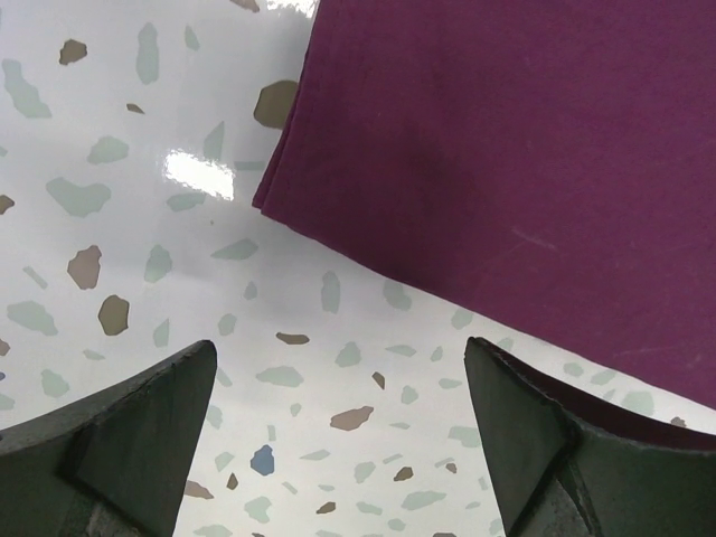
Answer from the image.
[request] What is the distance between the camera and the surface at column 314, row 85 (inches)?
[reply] 5.6 inches from the camera.
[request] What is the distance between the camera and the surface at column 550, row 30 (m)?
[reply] It's 0.140 metres away.
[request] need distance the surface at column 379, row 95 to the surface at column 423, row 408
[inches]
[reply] They're about 5.6 inches apart.
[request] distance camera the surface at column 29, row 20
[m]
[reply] It's roughly 0.135 metres from the lens.
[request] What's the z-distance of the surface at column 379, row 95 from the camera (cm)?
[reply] I'd estimate 14.6 centimetres.
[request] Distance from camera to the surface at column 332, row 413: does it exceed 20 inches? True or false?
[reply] False
